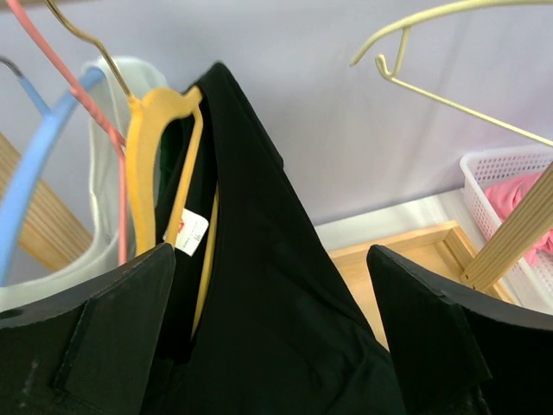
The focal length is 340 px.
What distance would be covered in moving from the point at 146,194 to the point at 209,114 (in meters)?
0.137

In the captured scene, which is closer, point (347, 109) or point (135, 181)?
point (135, 181)

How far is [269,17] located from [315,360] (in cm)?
41.8

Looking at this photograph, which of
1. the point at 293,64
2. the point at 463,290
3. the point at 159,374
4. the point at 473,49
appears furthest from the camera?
the point at 473,49

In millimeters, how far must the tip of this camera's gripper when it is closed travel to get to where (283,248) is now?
305

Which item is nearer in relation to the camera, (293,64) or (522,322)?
(522,322)

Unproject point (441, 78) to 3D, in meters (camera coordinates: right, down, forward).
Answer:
(0.253, -0.205, 0.517)

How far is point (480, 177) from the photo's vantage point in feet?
2.356

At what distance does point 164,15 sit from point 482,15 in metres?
0.417

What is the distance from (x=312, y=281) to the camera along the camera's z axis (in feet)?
1.565

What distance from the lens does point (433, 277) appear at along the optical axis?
10.4cm

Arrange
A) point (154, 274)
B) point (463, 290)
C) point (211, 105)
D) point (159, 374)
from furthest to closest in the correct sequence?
point (211, 105)
point (159, 374)
point (154, 274)
point (463, 290)

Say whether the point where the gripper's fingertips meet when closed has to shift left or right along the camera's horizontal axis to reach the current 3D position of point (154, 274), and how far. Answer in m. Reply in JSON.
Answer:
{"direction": "left", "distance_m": 0.043}

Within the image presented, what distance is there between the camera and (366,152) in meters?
0.602

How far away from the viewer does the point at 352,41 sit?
43.3 cm

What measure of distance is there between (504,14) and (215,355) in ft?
1.878

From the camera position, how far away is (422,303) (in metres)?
0.097

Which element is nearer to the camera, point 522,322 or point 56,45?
point 522,322

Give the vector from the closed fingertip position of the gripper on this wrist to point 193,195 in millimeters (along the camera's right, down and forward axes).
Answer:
(-62, -31, 107)

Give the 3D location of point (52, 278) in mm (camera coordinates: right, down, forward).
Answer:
(-112, 34, 166)

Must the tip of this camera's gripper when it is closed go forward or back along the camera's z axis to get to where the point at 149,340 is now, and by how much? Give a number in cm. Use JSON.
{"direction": "back", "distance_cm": 3.0}

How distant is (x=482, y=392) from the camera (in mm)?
71

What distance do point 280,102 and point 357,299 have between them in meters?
0.374

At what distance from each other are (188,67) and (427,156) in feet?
1.566

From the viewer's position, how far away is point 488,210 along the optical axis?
604 millimetres

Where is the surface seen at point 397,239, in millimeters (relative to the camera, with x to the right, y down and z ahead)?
(224, 55, 633)

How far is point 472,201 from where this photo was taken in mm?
687
